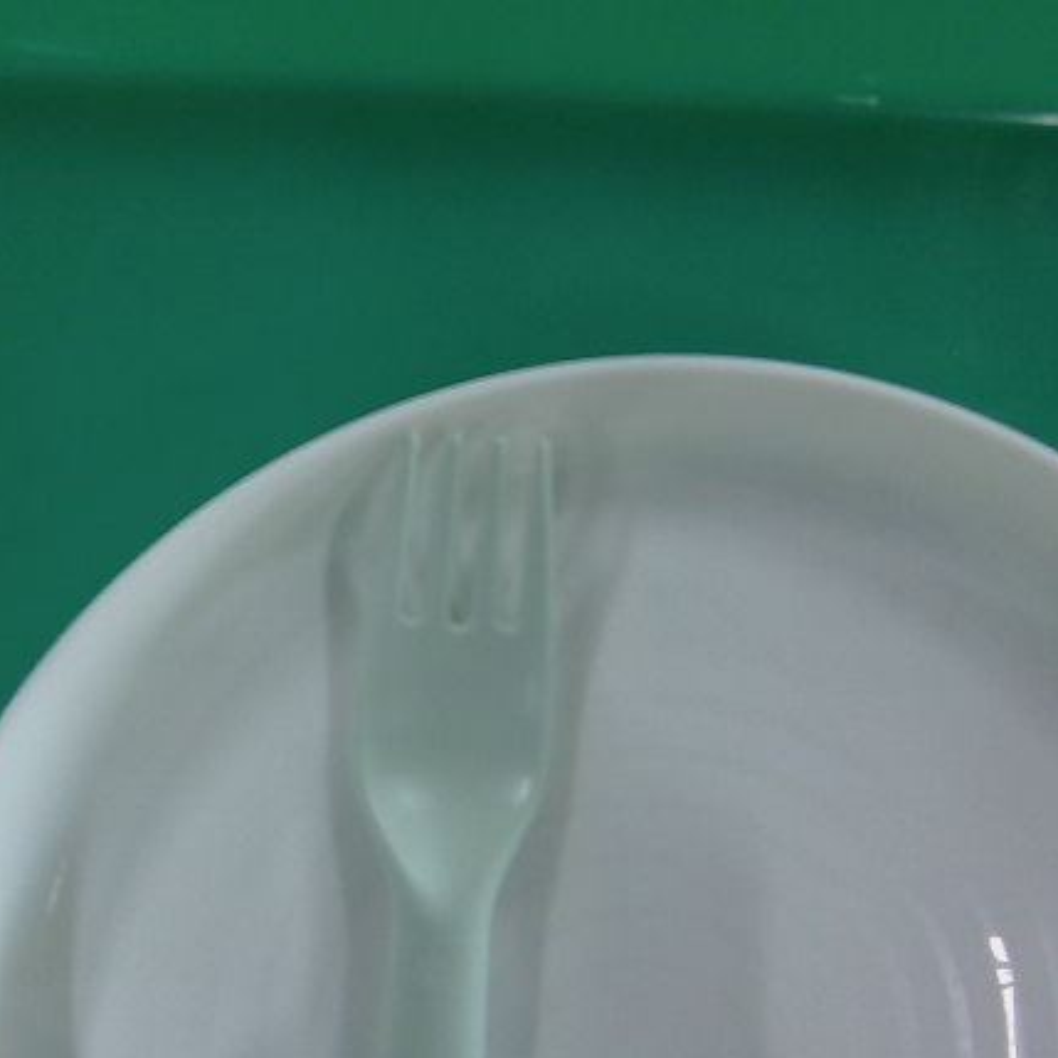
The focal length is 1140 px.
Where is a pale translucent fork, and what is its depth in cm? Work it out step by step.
Location: (457, 622)
Edge pixels: (365, 807), (535, 813)
Size in the image = sqrt((535 - 365)^2 + (813 - 807)^2) = 170 px
Physical size: about 2.3 cm
Depth = focal length * physical size / size in the image = 1140 * 2.3 / 170 = 15.4 cm
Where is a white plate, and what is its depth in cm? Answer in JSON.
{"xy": [852, 901], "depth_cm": 15.3}
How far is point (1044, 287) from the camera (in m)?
0.154
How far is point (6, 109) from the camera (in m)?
0.152
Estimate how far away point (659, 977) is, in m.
0.153
